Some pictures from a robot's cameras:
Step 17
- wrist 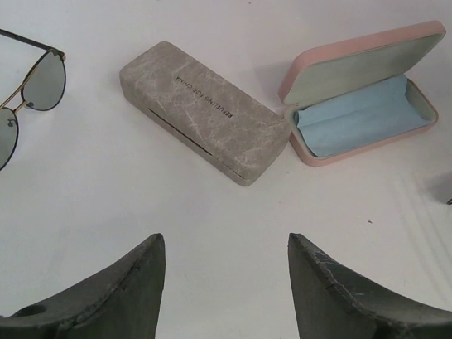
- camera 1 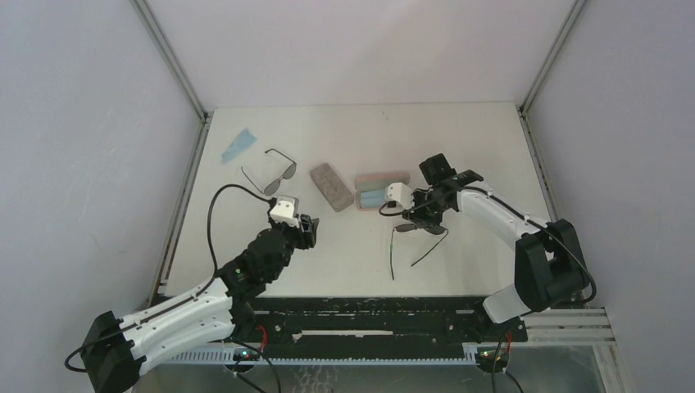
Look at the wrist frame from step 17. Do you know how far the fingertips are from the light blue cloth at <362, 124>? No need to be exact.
around 11 in

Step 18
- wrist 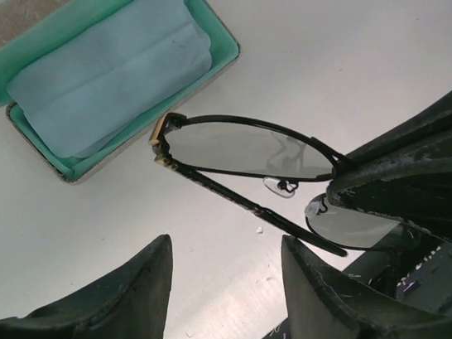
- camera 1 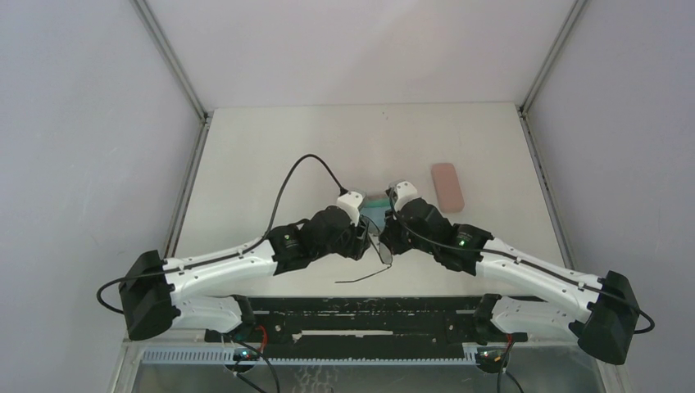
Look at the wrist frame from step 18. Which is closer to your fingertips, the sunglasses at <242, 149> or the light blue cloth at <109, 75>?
the sunglasses

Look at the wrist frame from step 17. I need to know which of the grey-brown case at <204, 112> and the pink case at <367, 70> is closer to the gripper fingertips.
the grey-brown case

